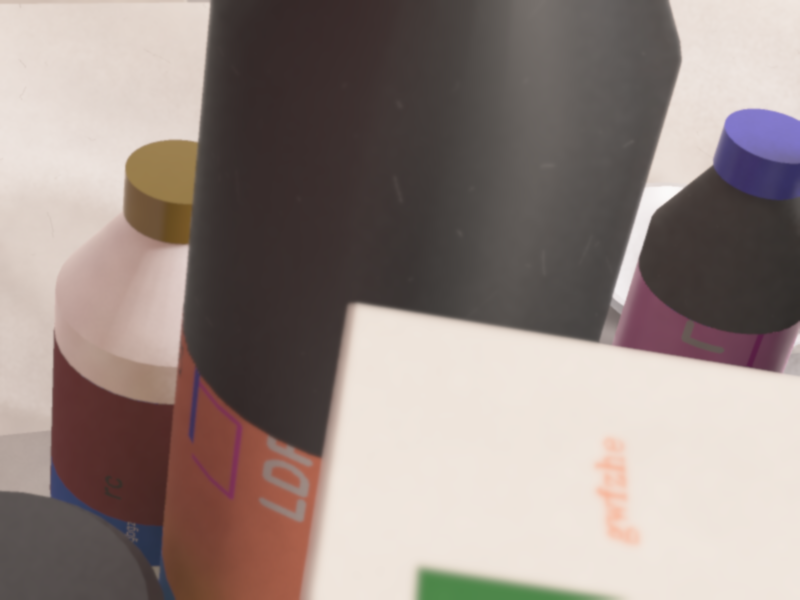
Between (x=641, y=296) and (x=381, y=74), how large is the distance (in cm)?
25.9

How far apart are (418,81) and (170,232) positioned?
0.544 feet

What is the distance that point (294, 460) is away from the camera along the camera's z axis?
1.023ft

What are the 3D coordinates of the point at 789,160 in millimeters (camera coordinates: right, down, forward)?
(114, -41, 467)

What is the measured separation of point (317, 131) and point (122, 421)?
18.5 centimetres

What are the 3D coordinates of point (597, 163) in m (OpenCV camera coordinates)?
(0.034, -0.024, 0.276)

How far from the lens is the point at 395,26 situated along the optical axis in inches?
10.22

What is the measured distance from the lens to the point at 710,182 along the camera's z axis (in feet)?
1.59

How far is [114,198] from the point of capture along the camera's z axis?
0.63 meters

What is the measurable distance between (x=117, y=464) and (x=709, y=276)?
184 mm

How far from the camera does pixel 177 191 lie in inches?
16.19

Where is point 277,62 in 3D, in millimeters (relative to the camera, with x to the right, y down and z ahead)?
(-21, -40, 269)

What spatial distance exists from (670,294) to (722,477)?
0.33 meters

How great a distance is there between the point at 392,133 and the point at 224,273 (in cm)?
5.5

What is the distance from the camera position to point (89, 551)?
341 mm

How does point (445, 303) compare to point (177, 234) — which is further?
point (177, 234)

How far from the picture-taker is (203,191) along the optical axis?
303mm

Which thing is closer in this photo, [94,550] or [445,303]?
[445,303]

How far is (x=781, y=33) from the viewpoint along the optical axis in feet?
2.75

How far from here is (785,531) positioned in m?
0.16

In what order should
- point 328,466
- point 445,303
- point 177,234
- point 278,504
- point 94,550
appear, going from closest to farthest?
1. point 328,466
2. point 445,303
3. point 278,504
4. point 94,550
5. point 177,234

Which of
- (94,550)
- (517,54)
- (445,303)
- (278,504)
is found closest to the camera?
(517,54)
